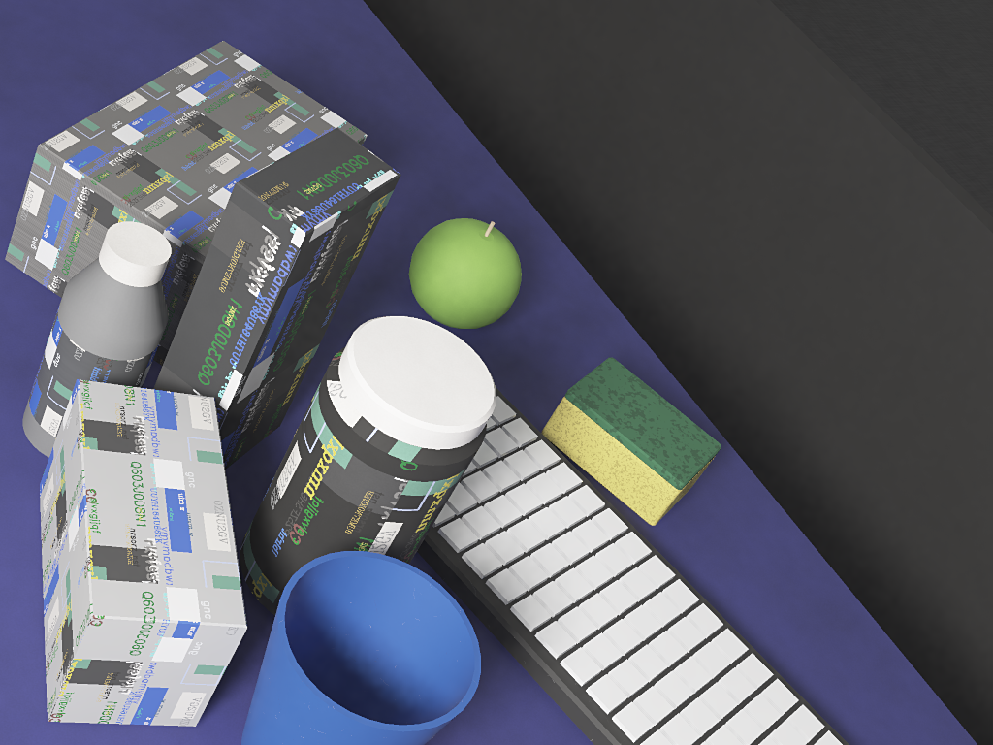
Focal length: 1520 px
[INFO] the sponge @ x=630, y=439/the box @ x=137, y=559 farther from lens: sponge
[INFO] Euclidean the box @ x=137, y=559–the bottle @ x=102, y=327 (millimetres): 122
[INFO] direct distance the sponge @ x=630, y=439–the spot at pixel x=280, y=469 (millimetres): 251
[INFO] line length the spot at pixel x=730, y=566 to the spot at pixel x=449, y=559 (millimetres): 201
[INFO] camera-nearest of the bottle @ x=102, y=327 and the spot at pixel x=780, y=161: bottle @ x=102, y=327
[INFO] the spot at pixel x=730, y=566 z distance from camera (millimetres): 909
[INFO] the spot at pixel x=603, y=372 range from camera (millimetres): 925
